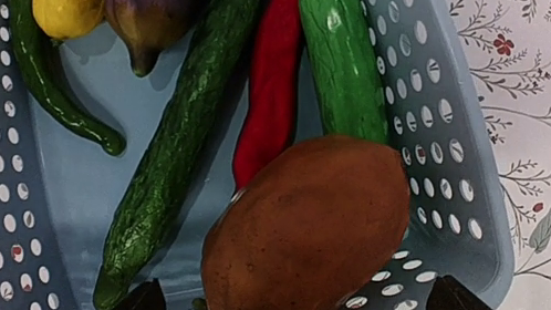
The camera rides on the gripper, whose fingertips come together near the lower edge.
Query: For a straight-on approach to the brown potato located at (318, 221), what lateral and vertical repositioning does the gripper need first? (Unit: mm)
Result: right 6, up 13
Query: For a straight-on approach to the long red chili located at (269, 127), what lateral and vertical repositioning does the gripper need first? (Unit: mm)
Result: left 11, up 6
Query: Can you tell how far the long red chili located at (269, 127) is from the camera? (Unit: mm) Digits only.
Result: 171
Query: The basket located at (28, 193) is on the left or the right of the end effector?
Result: left
